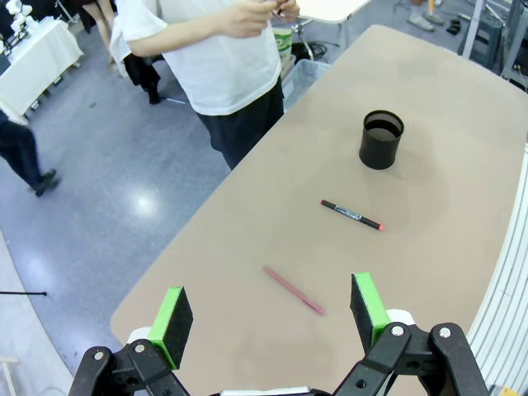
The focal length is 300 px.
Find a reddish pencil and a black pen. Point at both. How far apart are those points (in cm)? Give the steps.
Reddish pencil: pixel (293, 289), depth ≈ 52.8 cm
Black pen: pixel (351, 215), depth ≈ 57.0 cm
Difference in the image plane ≈ 17.8 cm
Depth difference = 57.0 - 52.8 = 4.2 cm
Total distance = sqrt(difference in the image plane^2 + depth difference^2) = sqrt(17.8^2 + 4.2^2) = 18.3 cm
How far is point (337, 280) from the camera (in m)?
0.524
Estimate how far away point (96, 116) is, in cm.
241.9
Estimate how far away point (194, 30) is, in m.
0.569
